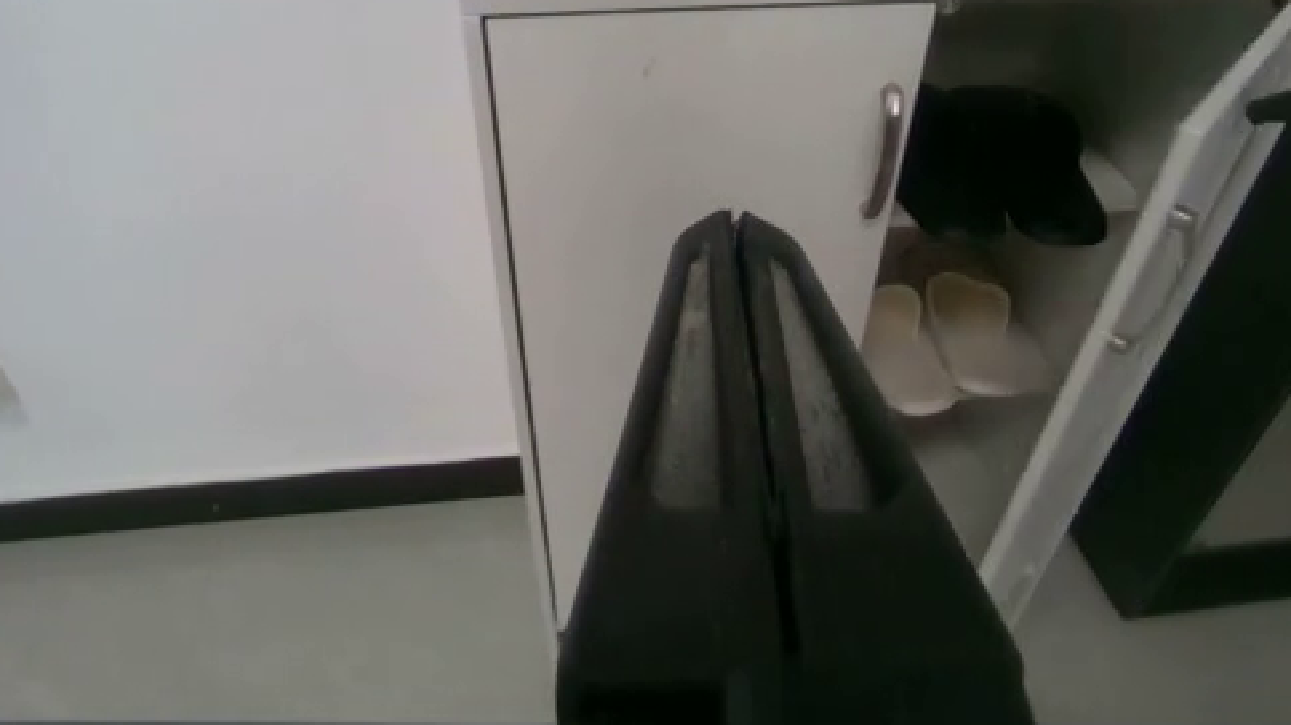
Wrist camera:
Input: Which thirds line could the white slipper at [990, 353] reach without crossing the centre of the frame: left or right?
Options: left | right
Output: right
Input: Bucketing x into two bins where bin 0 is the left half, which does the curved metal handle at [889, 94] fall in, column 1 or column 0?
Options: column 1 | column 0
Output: column 1
